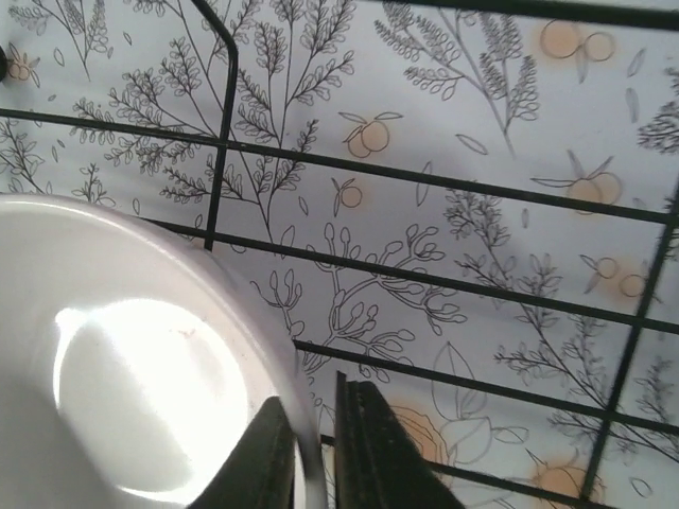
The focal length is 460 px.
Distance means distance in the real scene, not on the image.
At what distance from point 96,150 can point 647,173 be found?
7.04 inches

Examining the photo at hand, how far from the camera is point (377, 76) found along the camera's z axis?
14.6 centimetres

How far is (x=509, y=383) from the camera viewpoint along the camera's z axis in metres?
0.149

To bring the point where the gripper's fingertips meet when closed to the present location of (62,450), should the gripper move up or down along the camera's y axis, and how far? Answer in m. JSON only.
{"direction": "down", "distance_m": 0.023}

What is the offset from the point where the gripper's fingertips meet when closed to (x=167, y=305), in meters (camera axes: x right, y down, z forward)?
(-0.044, -0.020, 0.033)

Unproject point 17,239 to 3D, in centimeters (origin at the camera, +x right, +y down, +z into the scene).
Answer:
(-7.6, -0.4, 10.1)

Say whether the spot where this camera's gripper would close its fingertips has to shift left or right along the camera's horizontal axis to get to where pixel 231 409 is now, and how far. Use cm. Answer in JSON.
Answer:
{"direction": "left", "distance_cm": 2.5}

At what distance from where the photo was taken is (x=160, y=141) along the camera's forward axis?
0.505 feet

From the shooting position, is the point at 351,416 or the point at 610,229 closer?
the point at 351,416

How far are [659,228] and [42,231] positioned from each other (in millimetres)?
169

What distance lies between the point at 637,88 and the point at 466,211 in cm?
5.9

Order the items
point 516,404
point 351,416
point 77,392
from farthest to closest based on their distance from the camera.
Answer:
point 516,404, point 77,392, point 351,416

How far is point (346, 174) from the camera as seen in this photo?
149mm

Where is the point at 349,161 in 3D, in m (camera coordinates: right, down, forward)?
(0.003, -0.030, 0.148)

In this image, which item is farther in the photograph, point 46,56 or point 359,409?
point 46,56

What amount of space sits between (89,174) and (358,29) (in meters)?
0.106

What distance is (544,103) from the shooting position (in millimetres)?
142

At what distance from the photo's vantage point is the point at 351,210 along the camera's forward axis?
0.491 feet

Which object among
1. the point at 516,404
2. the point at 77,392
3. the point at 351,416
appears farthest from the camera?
the point at 516,404

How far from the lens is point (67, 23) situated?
154 mm

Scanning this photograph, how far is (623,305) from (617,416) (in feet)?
0.113

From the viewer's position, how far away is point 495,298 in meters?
0.147

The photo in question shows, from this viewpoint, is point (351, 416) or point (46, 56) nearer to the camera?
point (351, 416)

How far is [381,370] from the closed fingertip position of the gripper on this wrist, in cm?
6.1

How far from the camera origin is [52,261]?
0.369 feet

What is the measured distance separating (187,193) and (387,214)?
69 millimetres

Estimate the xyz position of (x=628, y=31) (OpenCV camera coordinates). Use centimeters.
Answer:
(8.3, -6.5, 13.9)
